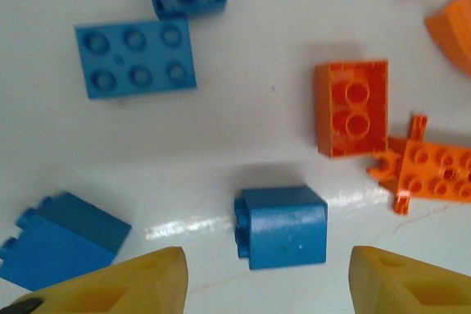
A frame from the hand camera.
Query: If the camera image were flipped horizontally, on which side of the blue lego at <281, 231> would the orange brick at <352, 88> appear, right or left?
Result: left
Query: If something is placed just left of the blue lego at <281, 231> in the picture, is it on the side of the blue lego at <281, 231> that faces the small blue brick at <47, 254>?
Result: yes
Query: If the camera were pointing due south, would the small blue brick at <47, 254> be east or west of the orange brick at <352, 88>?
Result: east
